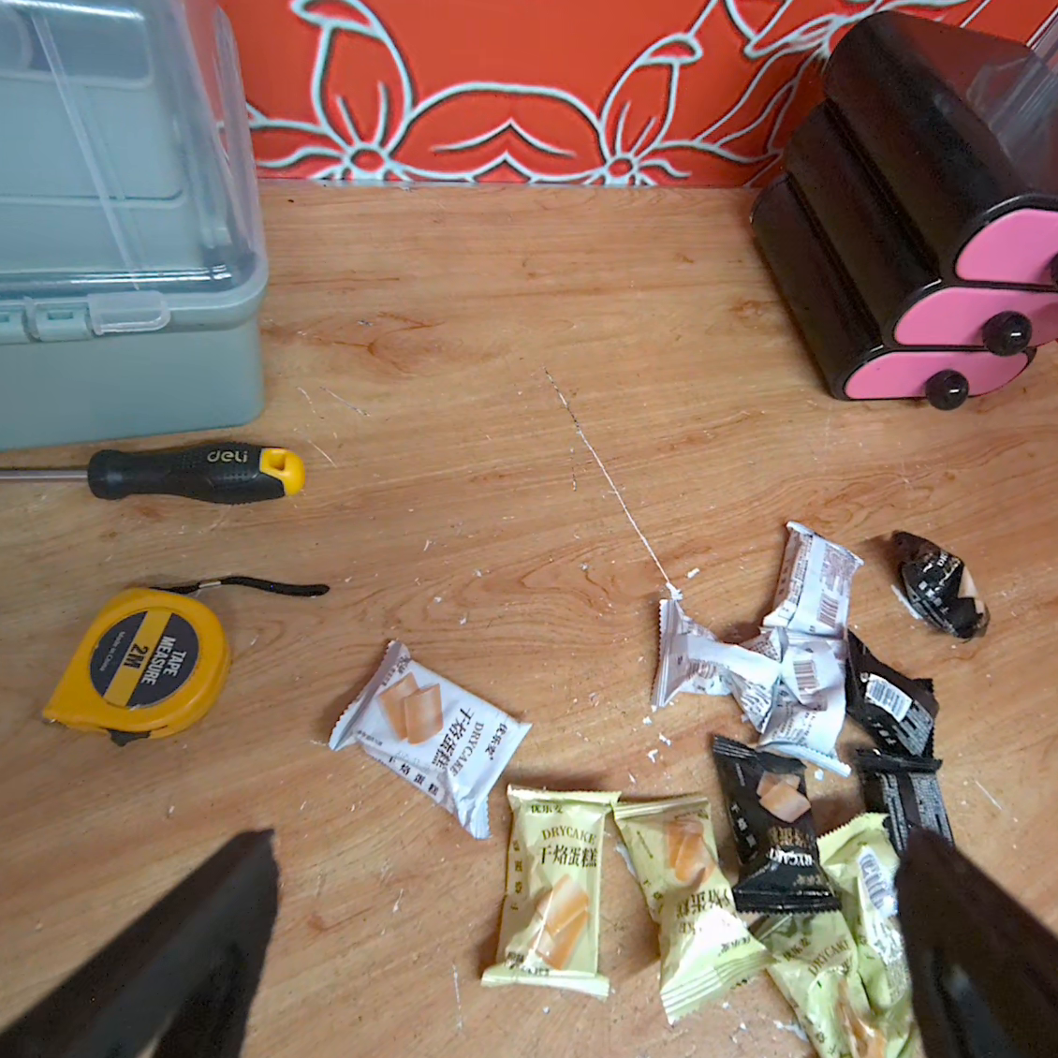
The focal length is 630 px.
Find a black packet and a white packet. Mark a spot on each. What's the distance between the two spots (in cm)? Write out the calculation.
Black packet: at (934, 587), depth ~ 42.2 cm
White packet: at (428, 732), depth ~ 29.6 cm
Difference in the image plane ~ 31.3 cm
Depth difference = 42.2 - 29.6 = 12.6 cm
Total distance = sqrt(difference in the image plane**2 + depth difference**2) = sqrt(31.3**2 + 12.6**2) = 33.7 cm
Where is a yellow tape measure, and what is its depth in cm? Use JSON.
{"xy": [141, 664], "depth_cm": 27.7}
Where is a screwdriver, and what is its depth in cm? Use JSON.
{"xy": [196, 472], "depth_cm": 32.2}
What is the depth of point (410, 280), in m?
0.456
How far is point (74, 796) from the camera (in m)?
0.263
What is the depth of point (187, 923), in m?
0.078
